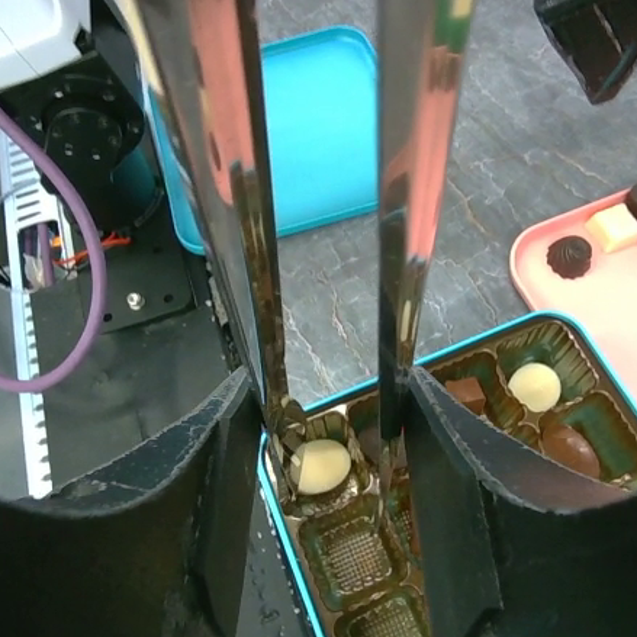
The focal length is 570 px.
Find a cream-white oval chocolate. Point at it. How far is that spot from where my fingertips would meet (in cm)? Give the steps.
Where the fingertips would meet: pixel (332, 379), depth ≈ 14.9 cm
Cream-white oval chocolate: pixel (321, 465), depth ≈ 30.1 cm
Ahead = object depth − fingertip depth = 30.1 − 14.9 = 15.2 cm
Right of the fingertips ≈ -0.8 cm
Down from the fingertips ≈ 6.7 cm
Total distance = √(ahead² + right² + down²) = √(15.2² + (-0.8)² + 6.7²) = 16.6 cm
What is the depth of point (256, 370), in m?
0.106
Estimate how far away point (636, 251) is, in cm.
38.0
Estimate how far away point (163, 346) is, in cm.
35.9
